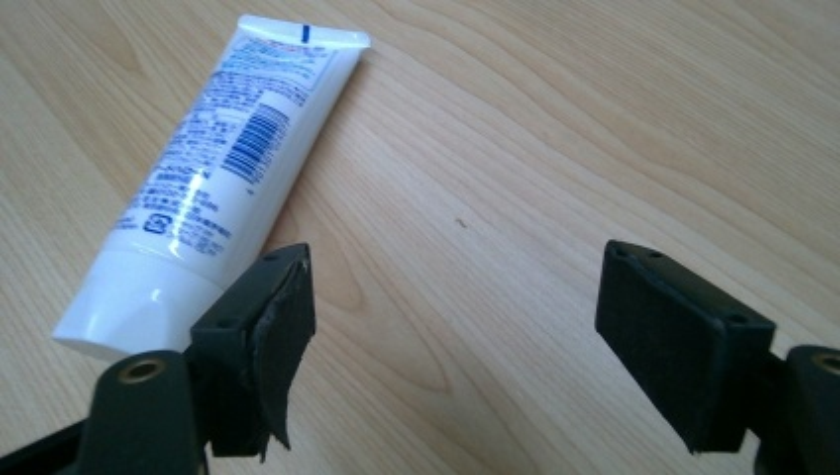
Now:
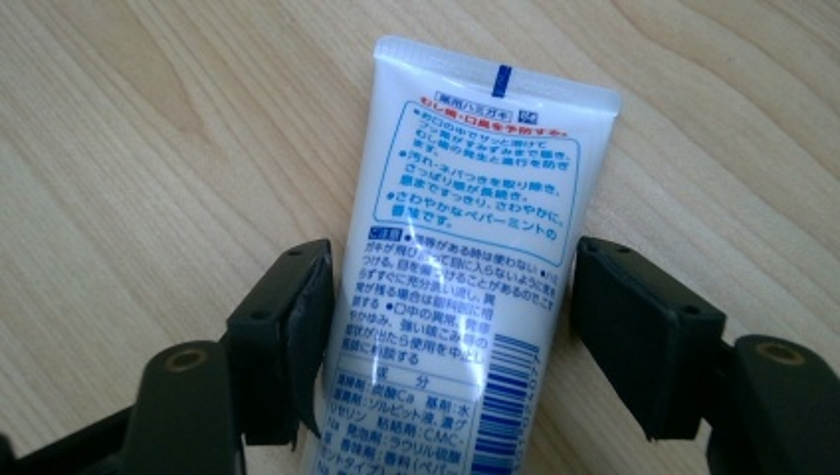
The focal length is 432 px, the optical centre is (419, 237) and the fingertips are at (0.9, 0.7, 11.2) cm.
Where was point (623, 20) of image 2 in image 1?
[384, 13]
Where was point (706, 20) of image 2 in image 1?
[431, 12]
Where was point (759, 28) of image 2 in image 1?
[460, 14]
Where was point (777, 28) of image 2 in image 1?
[470, 14]
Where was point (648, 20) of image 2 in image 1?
[399, 13]
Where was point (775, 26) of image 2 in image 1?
[469, 13]
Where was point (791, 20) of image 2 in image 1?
[477, 10]
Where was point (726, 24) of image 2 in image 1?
[442, 13]
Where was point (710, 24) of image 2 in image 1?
[433, 13]
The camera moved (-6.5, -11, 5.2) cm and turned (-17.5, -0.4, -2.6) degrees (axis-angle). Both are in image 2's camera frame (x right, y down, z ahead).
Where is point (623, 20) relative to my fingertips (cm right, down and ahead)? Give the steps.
In image 1: (384, 13)
Lens distortion: small
With the camera's turn undone = (384, 13) rotated by (17.5, 0.4, 2.6) degrees = (395, -195)
Disparity in x = 395 − 623 = -228 px
Pixels from centre = 395 − 419 = -24 px
Depth = (focal length × move right − pixels from centre × move ahead) / disparity = (432 × (-6.5) − (-24) × 5.2) / (-228) = (-2808 − (-124.8)) / (-228) = -2683.2 / (-228) = 11.8 cm
Right of the camera = (x − centre x) × depth / focal length = (623 − 419) × 11.8 / 432 = 5.6 cm
Down from the camera = (y − centre y) × depth / focal length = (20 − 237) × 11.8 / 432 = -5.9 cm
From the fingertips = (right, down, depth) − fingertips = (5.6, -5.9, 11.8) − (0.9, 0.7, 11.2) = (4.7, -6.6, 0.6) cm
Between the fingers? no
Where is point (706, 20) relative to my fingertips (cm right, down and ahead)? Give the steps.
In image 1: (431, 12)
Lens distortion: small
With the camera's turn undone = (431, 12) rotated by (17.5, 0.4, 2.6) degrees = (454, -194)
Disparity in x = 454 − 706 = -252 px
Pixels from centre = 454 − 419 = 35 px
Depth = (focal length × move right − pixels from centre × move ahead) / disparity = (432 × (-6.5) − 35 × 5.2) / (-252) = (-2808 − 182) / (-252) = -2990 / (-252) = 11.9 cm
Right of the camera = (x − centre x) × depth / focal length = (706 − 419) × 11.9 / 432 = 7.9 cm
Down from the camera = (y − centre y) × depth / focal length = (20 − 237) × 11.9 / 432 = -6.0 cm
From the fingertips = (right, down, depth) − fingertips = (7.9, -6.0, 11.9) − (0.9, 0.7, 11.2) = (7.0, -6.7, 0.7) cm
Between the fingers? no
